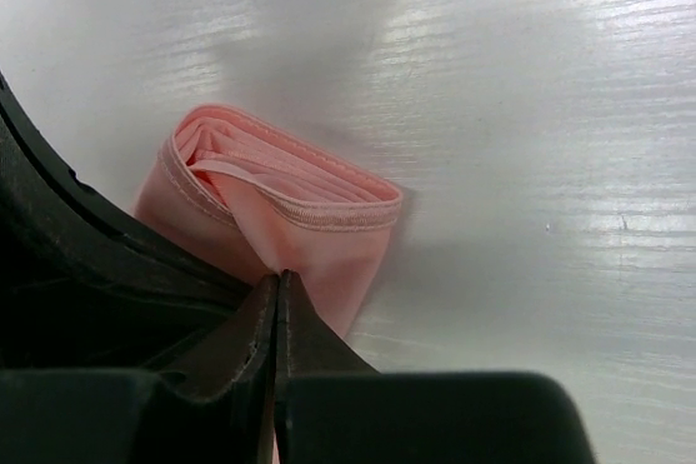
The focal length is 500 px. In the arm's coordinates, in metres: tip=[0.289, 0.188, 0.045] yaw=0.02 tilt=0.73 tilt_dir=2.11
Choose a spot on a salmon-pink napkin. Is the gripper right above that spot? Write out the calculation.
Salmon-pink napkin: at (253, 199)
Where the gripper would land: (307, 264)
Error right in the image ≈ -0.006 m
Error up in the image ≈ 0.026 m
Image right, in the arm's axes = (cos(yaw), sin(yaw)) = (cos(0.02), sin(0.02)) = (1.000, 0.020)
Image up, in the arm's axes = (-sin(yaw), cos(yaw)) = (-0.020, 1.000)
Move = error right · image right + error up · image up = -0.006 · (1.000, 0.020) + 0.026 · (-0.020, 1.000) = (-0.007, 0.026) m
New position = tip + move = (0.289, 0.188) + (-0.007, 0.026) = (0.282, 0.214) m
Length of the move = √((-0.007)² + 0.026²) = 0.027 m
Lined up (within 0.02 m)? 0.027 ≥ 0.02, so no
